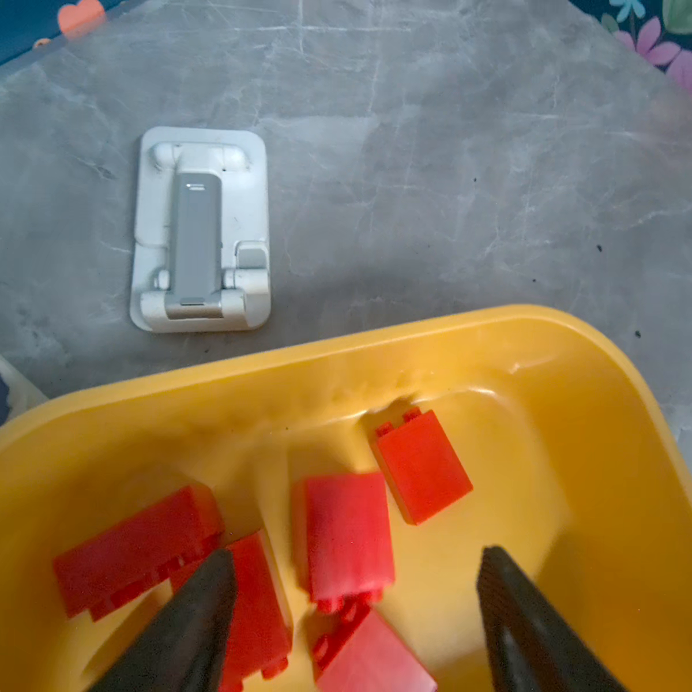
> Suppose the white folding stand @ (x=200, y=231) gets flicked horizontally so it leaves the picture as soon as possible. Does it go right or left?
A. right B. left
B. left
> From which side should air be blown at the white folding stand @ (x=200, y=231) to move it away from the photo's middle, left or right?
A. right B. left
A. right
